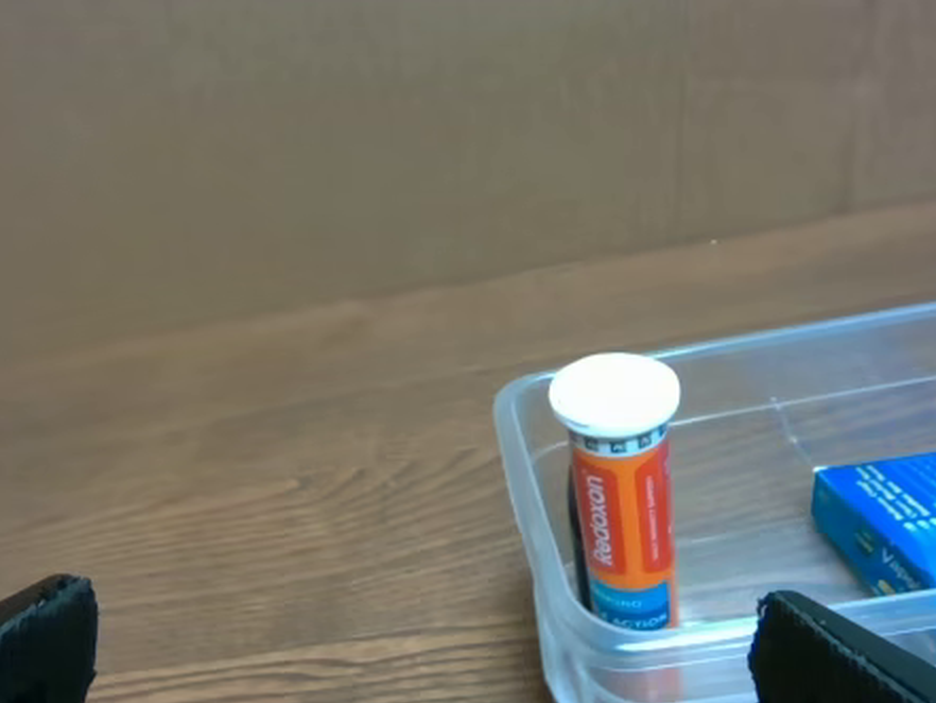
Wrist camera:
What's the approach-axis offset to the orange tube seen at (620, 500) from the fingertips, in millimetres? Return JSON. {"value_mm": 82}
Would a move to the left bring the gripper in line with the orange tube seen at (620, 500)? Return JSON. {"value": false}
